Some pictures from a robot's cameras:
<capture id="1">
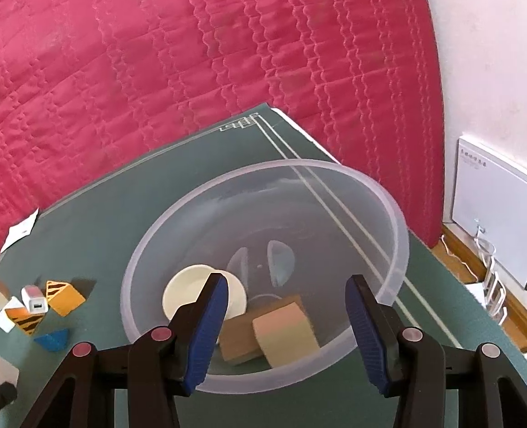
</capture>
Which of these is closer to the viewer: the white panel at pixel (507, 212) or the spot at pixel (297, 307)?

the spot at pixel (297, 307)

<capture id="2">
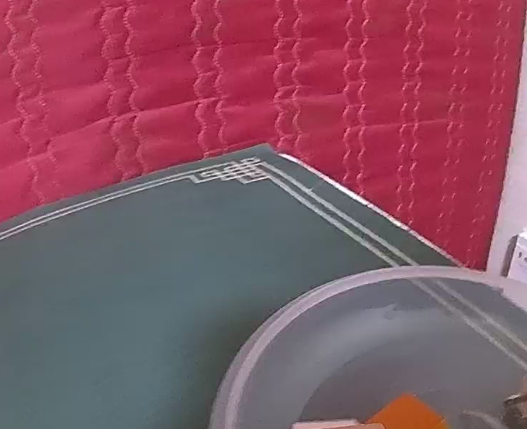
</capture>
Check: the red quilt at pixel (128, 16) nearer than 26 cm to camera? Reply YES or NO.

NO

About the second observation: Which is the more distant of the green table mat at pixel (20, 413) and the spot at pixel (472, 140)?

the spot at pixel (472, 140)

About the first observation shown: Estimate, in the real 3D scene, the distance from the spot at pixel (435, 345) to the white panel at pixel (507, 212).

76.5 cm

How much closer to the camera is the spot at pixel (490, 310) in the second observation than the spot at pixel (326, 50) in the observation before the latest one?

29.8 cm

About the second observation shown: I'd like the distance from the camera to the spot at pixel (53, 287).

31.7 cm

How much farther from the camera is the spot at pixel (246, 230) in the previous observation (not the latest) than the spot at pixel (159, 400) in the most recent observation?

5.2 cm

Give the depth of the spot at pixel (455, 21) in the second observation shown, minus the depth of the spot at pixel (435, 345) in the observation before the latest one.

53.6 cm

